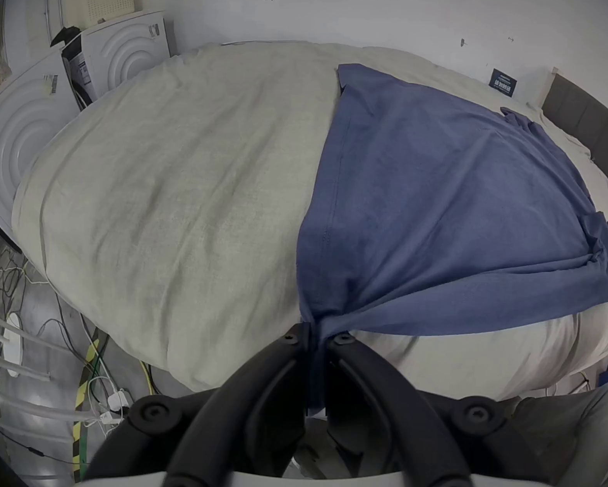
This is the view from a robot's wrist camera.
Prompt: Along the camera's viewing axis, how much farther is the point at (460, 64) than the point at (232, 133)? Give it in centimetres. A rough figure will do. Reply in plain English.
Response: Roughly 43cm.

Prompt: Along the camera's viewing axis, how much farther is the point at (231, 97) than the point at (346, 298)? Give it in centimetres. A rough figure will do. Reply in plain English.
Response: Roughly 15cm.

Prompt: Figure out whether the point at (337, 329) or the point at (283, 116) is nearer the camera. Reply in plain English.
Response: Looks like the point at (337, 329).

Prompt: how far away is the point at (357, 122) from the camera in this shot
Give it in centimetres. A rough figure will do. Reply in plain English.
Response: It's 22cm away.

